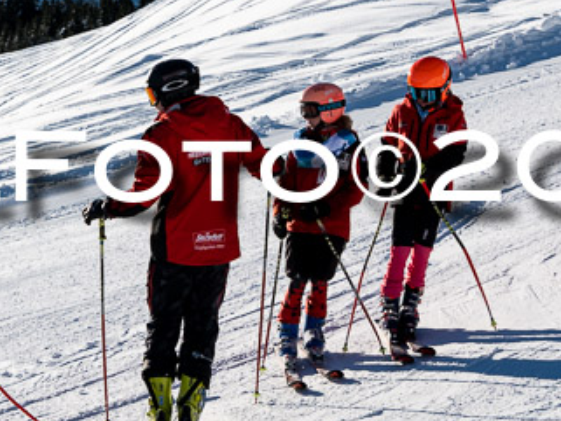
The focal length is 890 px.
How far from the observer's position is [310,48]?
18.2 meters

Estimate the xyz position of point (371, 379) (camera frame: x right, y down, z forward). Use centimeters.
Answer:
(52, 98, 537)

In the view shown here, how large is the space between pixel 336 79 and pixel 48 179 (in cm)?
527

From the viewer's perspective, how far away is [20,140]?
14985 millimetres

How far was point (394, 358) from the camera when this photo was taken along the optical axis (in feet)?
18.3

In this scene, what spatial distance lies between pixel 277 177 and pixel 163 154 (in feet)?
3.17

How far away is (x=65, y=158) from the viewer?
1337 centimetres

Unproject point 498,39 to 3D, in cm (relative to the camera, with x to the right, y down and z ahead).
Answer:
(364, -288, 1503)

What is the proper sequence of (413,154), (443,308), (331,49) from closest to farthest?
1. (413,154)
2. (443,308)
3. (331,49)

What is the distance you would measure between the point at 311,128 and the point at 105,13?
62.7 metres

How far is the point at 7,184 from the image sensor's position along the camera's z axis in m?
12.4

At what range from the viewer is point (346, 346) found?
5.91 meters

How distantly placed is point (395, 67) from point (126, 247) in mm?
7750

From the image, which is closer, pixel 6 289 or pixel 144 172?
pixel 144 172

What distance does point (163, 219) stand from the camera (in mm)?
4516

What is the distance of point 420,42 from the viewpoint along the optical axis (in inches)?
661

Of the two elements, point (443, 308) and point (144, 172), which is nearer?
point (144, 172)

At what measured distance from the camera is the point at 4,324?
24.4ft

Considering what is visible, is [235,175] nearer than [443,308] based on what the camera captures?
Yes

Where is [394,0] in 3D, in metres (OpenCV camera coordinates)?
(2.65, -4.92, 20.79)

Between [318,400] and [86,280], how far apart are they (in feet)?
12.4

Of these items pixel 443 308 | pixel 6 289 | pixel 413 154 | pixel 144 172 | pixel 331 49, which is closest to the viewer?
pixel 144 172

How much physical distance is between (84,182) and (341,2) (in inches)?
460
